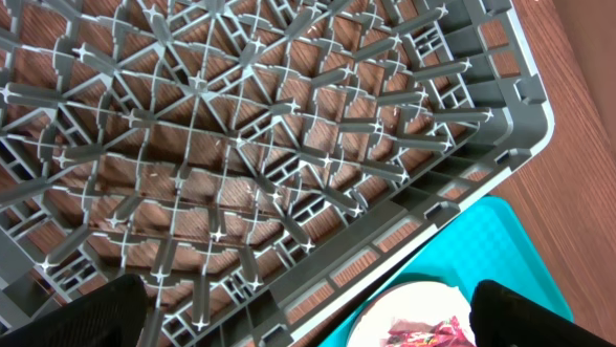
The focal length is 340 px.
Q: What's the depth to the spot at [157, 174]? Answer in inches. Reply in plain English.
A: From the lens, the spot at [157, 174] is about 12.7 inches away.
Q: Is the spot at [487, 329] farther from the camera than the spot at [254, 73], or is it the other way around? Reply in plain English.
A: Of the spot at [487, 329] and the spot at [254, 73], the one with the larger depth is the spot at [254, 73].
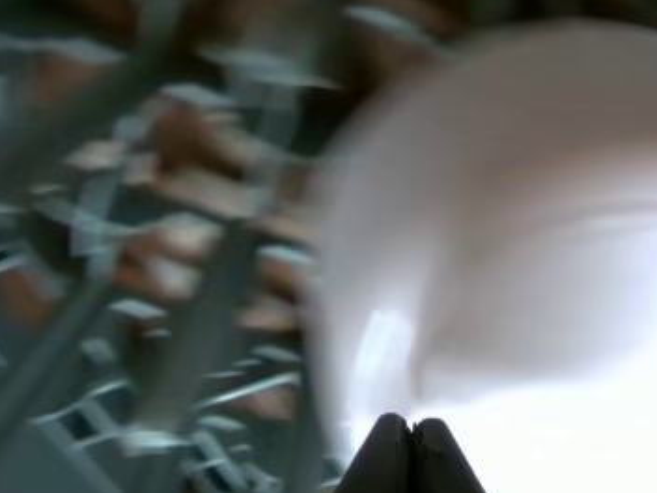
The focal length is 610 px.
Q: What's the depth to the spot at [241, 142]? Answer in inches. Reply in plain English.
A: From the lens, the spot at [241, 142] is about 6.9 inches away.
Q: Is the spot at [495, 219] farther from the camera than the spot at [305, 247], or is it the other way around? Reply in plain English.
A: Of the spot at [495, 219] and the spot at [305, 247], the one with the larger depth is the spot at [305, 247].
